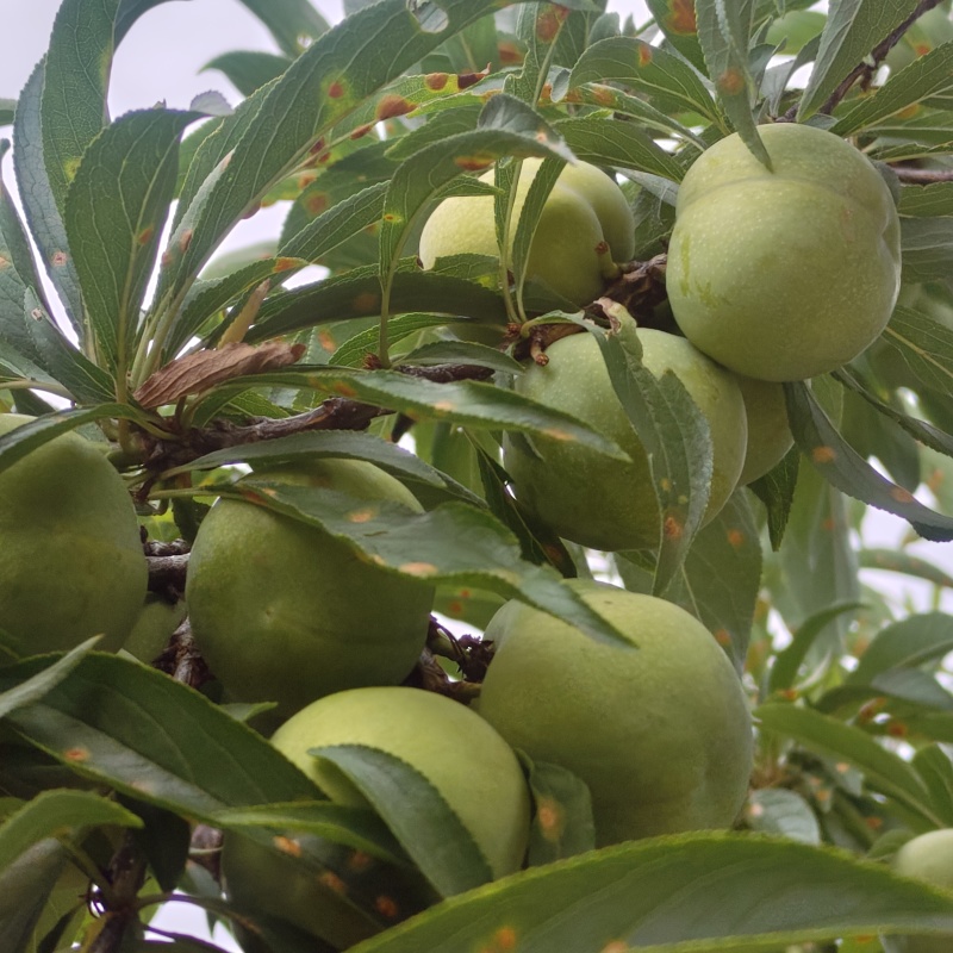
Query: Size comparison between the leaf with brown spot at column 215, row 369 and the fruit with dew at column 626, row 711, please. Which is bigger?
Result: the fruit with dew
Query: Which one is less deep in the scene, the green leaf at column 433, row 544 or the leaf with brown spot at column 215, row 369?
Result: the green leaf
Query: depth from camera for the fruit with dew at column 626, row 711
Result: 29.2 centimetres
